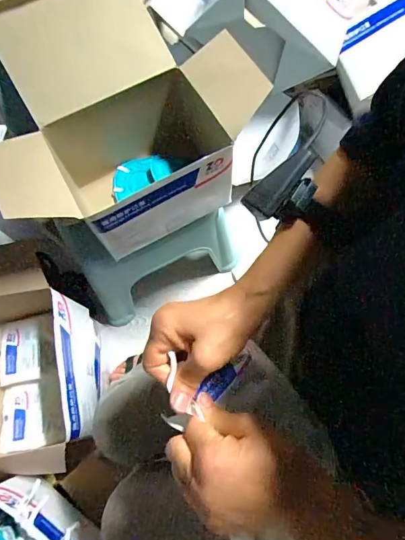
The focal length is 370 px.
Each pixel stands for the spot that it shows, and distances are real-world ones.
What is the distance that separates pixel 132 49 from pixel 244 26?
1.083ft

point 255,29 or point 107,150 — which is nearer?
point 107,150

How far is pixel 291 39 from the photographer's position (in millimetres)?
797

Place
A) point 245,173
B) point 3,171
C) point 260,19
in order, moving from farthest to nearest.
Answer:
point 245,173, point 260,19, point 3,171

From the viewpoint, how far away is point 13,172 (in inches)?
21.83

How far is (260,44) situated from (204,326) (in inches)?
31.57

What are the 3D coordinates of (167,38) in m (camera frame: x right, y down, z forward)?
(-0.081, -0.543, 0.886)

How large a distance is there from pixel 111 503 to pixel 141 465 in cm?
5.3

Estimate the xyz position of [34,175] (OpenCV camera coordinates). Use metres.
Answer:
(-0.248, -0.139, 0.562)

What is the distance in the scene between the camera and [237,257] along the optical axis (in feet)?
3.296

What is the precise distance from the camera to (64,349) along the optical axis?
647 millimetres

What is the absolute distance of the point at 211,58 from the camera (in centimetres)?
62.7

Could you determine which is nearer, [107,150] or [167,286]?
[107,150]

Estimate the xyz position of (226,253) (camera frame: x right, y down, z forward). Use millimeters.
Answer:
(65, -43, 1004)

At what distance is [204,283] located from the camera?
1023mm

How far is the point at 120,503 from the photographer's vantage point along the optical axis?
1.471 ft

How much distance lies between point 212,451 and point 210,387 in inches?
3.23

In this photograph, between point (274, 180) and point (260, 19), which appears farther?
point (260, 19)

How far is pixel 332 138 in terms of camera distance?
970 mm

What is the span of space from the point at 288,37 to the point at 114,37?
0.395 m

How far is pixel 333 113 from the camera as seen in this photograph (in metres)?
0.937

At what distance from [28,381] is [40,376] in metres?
0.023

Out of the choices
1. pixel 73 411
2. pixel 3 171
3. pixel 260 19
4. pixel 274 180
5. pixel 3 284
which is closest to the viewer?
pixel 274 180
